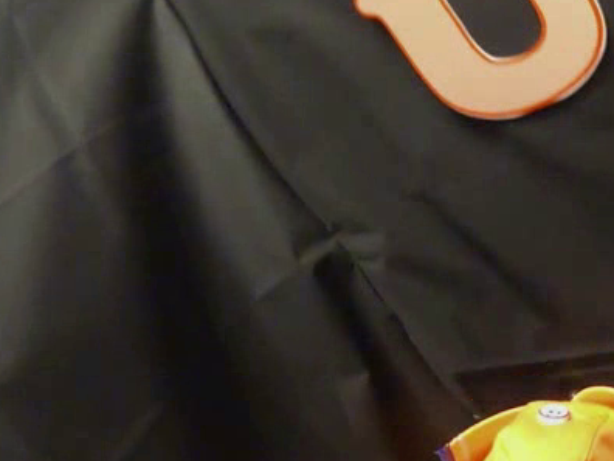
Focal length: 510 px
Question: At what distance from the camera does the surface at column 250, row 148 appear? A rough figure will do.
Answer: Approximately 33 inches

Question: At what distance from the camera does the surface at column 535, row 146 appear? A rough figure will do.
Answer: Approximately 23 inches

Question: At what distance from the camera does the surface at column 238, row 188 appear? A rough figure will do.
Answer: Approximately 32 inches

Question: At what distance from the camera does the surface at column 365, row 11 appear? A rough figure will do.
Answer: Approximately 26 inches

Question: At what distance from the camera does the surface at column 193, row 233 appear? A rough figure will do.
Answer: Approximately 31 inches

